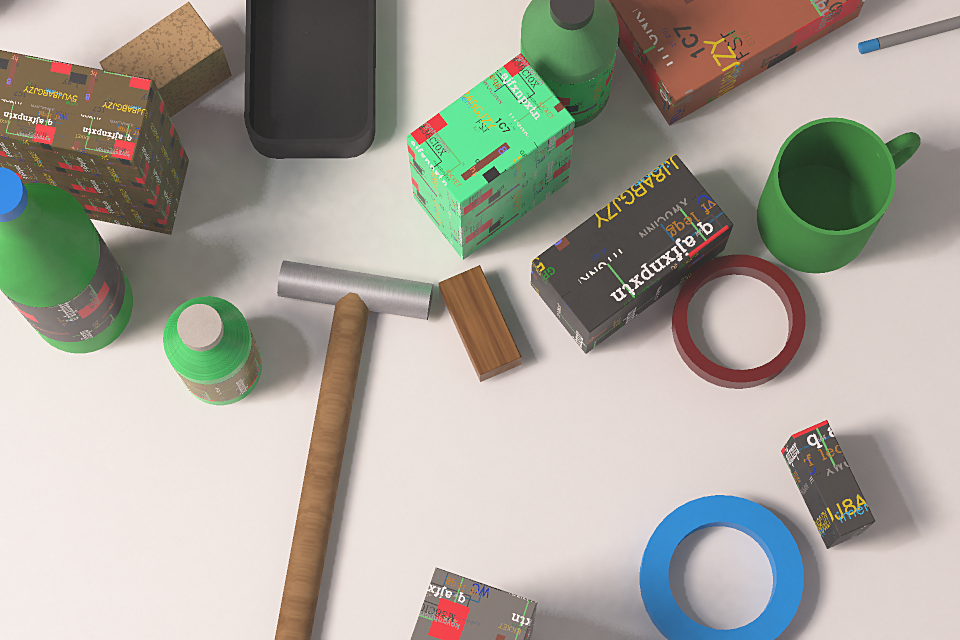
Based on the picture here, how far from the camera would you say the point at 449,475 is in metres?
1.731

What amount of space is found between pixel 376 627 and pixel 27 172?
402mm

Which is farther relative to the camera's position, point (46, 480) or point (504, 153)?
point (46, 480)

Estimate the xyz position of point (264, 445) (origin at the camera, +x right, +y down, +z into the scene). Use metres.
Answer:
(-0.155, 0.090, 1.736)

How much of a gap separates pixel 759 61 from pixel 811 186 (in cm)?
10.0

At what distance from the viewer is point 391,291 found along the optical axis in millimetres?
1734

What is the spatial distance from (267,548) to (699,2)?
502mm

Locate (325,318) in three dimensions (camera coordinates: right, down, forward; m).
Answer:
(-0.113, -0.001, 1.757)

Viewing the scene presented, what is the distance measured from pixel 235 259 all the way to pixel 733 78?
0.388m

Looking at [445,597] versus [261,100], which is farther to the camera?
[261,100]

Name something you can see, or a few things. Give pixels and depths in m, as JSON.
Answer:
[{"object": "box", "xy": [630, 253], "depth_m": 1.690}]

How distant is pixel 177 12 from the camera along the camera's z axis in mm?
1738

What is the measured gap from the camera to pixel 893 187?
1.661m

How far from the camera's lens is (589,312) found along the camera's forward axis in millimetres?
1681

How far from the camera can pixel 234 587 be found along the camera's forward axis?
1714 mm

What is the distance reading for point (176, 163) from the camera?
1736 mm

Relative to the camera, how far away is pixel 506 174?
1630 millimetres

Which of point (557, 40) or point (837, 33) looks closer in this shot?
point (557, 40)
